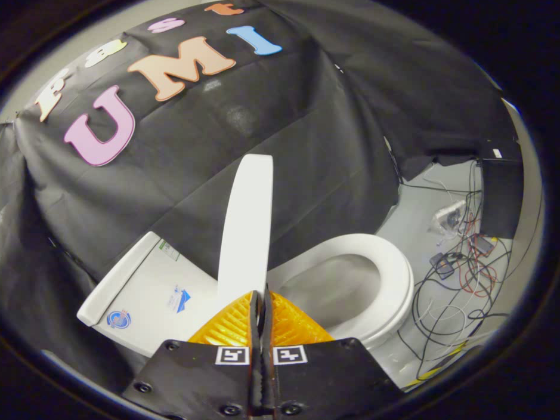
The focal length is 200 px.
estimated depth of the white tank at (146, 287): 294 mm
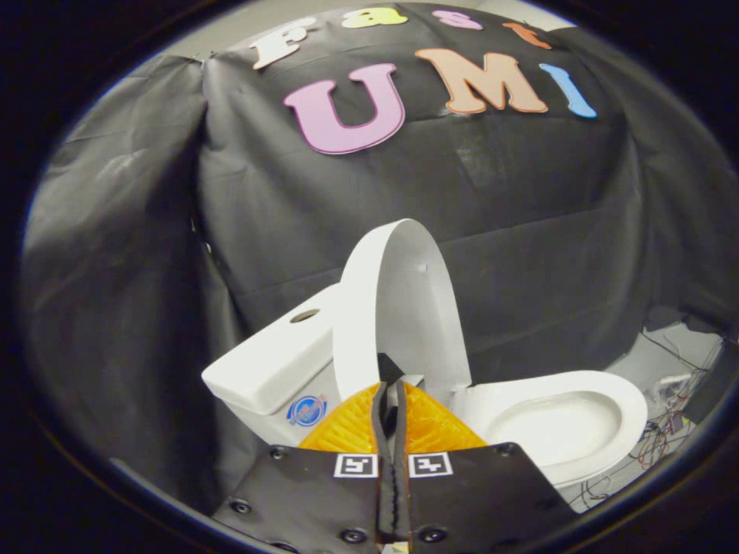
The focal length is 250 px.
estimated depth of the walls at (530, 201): 548 mm
